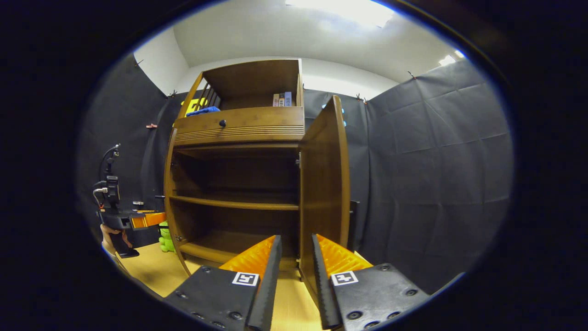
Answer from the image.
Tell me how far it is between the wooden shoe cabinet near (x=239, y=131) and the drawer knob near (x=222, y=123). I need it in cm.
7.2 centimeters
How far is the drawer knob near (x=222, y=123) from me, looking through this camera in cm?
45.3 centimeters
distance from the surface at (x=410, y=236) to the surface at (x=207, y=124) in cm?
128.9 centimeters
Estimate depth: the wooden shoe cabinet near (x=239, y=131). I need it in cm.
46.7 centimeters
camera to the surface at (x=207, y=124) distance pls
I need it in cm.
46.7 centimeters
